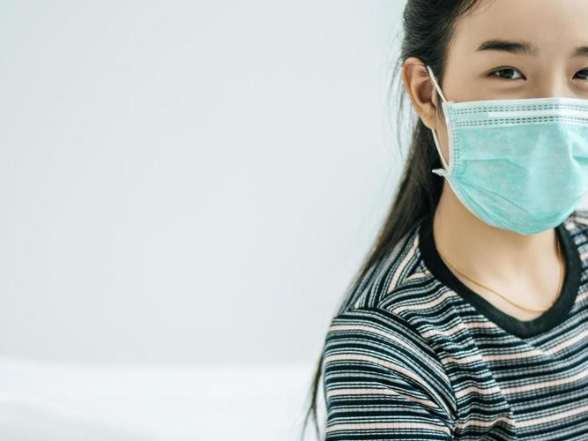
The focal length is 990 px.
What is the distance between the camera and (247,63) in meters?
1.45

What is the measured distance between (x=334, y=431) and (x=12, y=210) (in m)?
0.76

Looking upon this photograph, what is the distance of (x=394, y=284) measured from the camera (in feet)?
3.13

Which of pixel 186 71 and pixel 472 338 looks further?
pixel 186 71

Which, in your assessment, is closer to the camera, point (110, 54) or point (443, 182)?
point (443, 182)

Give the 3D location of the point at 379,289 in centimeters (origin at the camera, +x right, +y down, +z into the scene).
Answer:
(8, 7, 96)

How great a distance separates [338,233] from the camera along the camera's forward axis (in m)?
1.49

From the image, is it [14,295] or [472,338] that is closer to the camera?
[472,338]

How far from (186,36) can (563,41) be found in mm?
689

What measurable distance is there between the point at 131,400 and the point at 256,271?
0.29m

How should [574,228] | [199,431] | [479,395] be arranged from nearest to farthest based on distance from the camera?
[479,395] < [574,228] < [199,431]

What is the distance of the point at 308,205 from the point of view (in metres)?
1.48

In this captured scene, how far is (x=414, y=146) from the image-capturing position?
105cm

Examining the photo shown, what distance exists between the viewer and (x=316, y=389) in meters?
1.10

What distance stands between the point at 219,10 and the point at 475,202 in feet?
2.10

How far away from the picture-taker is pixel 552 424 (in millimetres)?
933

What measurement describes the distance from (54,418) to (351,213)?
533 mm

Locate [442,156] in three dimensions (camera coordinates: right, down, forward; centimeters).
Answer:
(14, -6, 96)

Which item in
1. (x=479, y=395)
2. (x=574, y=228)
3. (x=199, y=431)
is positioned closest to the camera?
(x=479, y=395)

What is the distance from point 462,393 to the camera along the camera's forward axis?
2.96 ft

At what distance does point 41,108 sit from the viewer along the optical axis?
4.73 feet

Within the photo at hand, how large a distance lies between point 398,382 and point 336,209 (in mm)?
638

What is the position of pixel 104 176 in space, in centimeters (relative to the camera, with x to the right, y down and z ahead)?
(-28, -6, 146)
